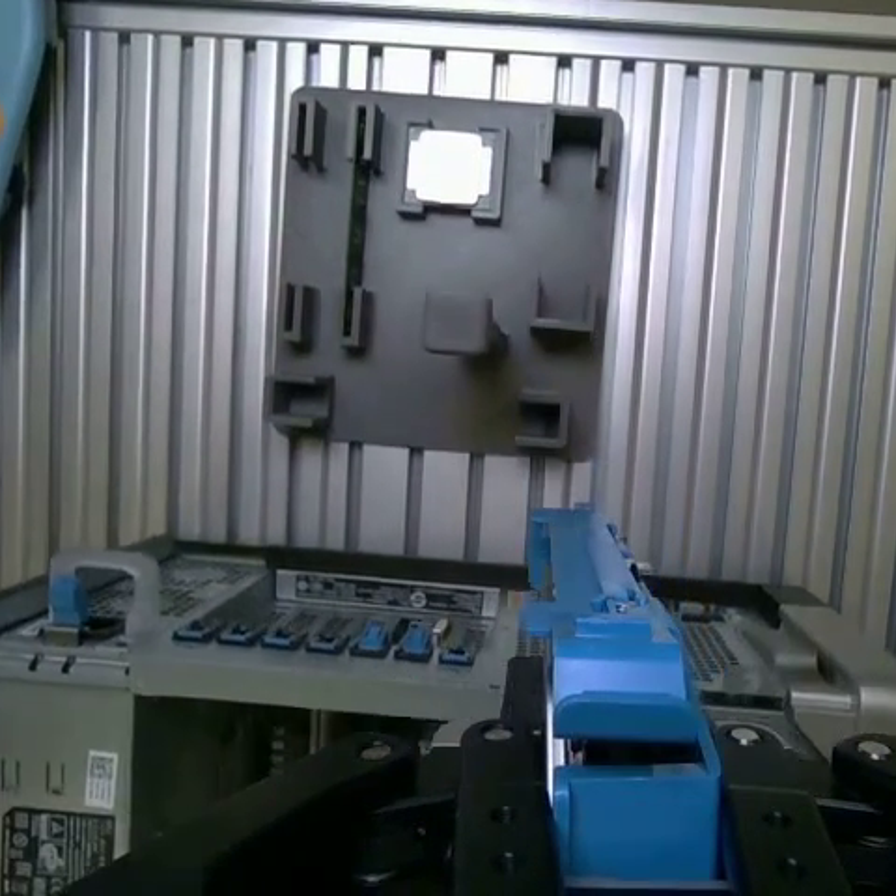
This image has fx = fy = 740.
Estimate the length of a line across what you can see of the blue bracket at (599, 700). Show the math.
Actual span ≈ 2.2 cm
Edges: (549, 709), (692, 684)
Span in pixels = sqrt((692 - 549)^2 + (709 - 684)^2) = 145 px
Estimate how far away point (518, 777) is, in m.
0.101
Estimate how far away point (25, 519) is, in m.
0.474
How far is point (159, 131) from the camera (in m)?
0.462
